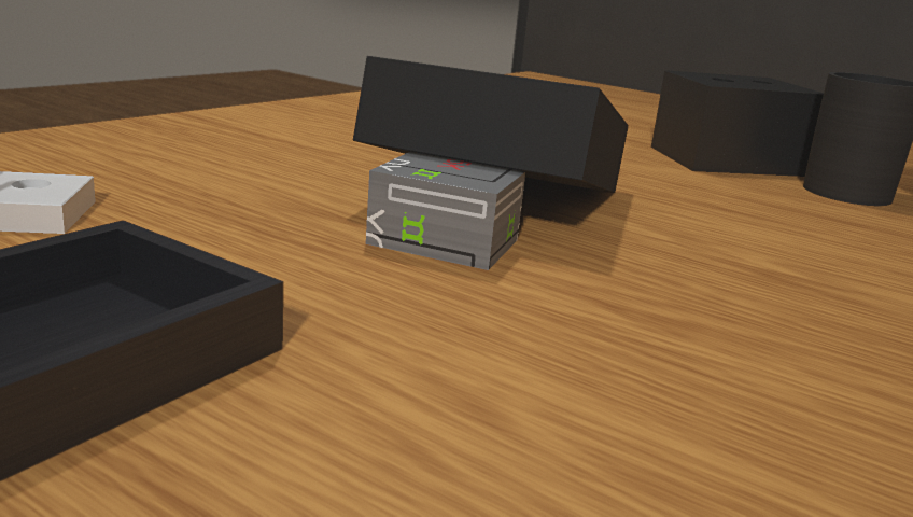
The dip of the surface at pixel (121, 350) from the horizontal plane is 90°.
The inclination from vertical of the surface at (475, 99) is 16°.
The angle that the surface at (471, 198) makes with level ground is 90°.
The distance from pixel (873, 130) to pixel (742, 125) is 9.3 centimeters.
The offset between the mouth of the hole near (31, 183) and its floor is 0.4 centimeters.
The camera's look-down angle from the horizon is 20°.
